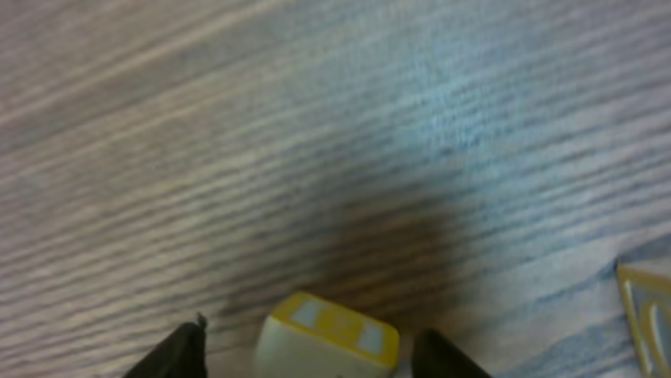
**Question:** Does the point at (58, 186) or the point at (547, 194) sit farther from the camera?
A: the point at (547, 194)
B: the point at (58, 186)
**Answer:** B

**Question:** distance from camera to the point at (126, 81)?
A: 5 in
B: 10 in
**Answer:** A

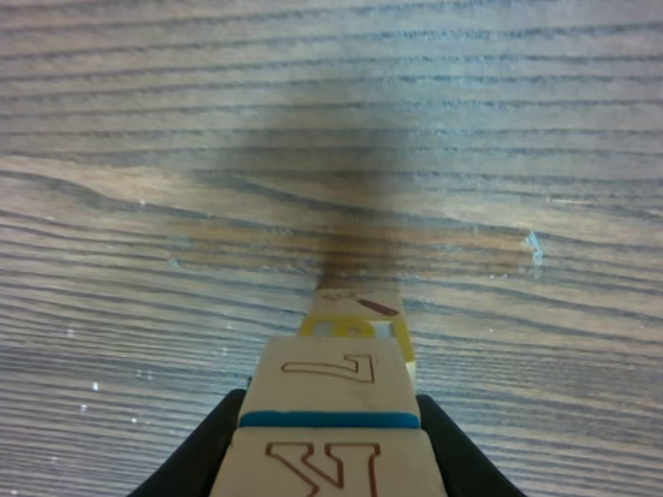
**Question:** distance from camera to the point at (282, 286)?
A: 7 in
B: 4 in
**Answer:** A

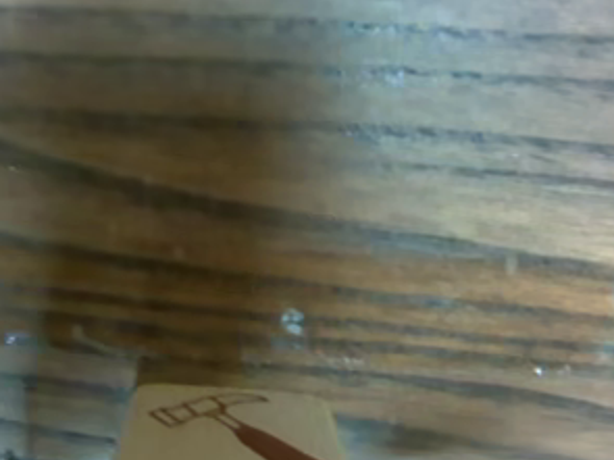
**Question:** distance from camera to the point at (392, 394)?
A: 6 in
B: 4 in
**Answer:** B

